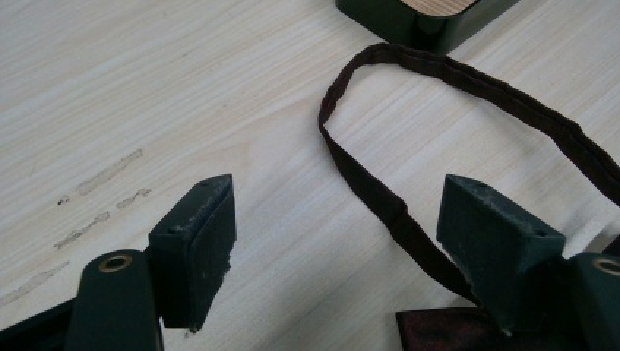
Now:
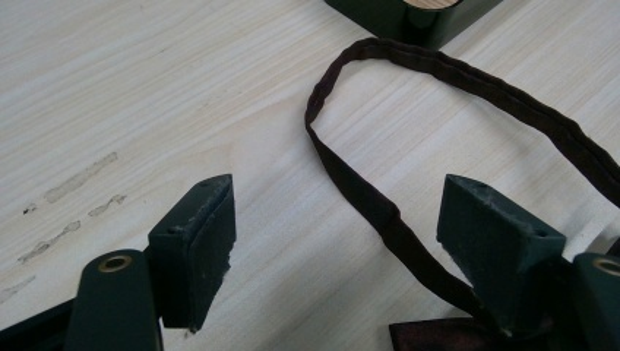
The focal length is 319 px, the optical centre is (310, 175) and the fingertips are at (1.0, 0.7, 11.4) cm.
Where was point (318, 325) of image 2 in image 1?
[328, 311]
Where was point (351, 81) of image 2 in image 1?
[363, 84]
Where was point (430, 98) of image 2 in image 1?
[438, 101]
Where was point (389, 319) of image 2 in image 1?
[396, 307]
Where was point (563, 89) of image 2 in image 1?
[568, 93]
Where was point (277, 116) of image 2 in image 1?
[292, 116]
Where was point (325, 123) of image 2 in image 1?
[337, 123]
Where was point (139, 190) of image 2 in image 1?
[163, 185]
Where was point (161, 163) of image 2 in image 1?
[183, 159]
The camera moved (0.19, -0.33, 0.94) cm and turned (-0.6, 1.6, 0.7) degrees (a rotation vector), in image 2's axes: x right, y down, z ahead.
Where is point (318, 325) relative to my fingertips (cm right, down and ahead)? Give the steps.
Match in image 1: (328, 311)
Lens distortion: small
Without the rotation = (328, 311) rotated by (0.6, -1.6, -0.7) degrees = (321, 307)
Shift in y = 307 - 325 = -18 px
Pixels from centre = 307 - 175 = 132 px
Depth = (focal length · move down - pixels from centre · move ahead) / shift = (319 · (-0.33) - 132 · 0.94) / (-18) = (-105.27 - 124.08) / (-18) = -229.35 / (-18) = 12.7 cm
Right of the camera = (x - centre x) · depth / focal length = (318 - 310) · 12.7 / 319 = 0.3 cm
Down from the camera = (y - centre y) · depth / focal length = (325 - 175) · 12.7 / 319 = 6.0 cm
From the fingertips = (right, down, depth) - fingertips = (0.3, 6.0, 12.7) - (1.0, 0.7, 11.4) = (-0.7, 5.3, 1.3) cm
Would closing now pinch that exact spot? no
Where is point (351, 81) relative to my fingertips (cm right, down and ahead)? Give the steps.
Match in image 1: (363, 84)
Lens distortion: small
Without the rotation = (363, 84) rotated by (0.6, -1.6, -0.7) degrees = (353, 80)
Shift in x = 353 - 351 = 2 px, too small to triangulate
Depth by eye ≈ 18.2 cm
Right of the camera = (x - centre x) · depth / focal length = (351 - 310) · 18.2 / 319 = 2.3 cm
Down from the camera = (y - centre y) · depth / focal length = (81 - 175) · 18.2 / 319 = -5.4 cm
From the fingertips = (right, down, depth) - fingertips = (2.3, -5.4, 18.2) - (1.0, 0.7, 11.4) = (1.3, -6.1, 6.8) cm
Would closing now pinch that exact spot? no
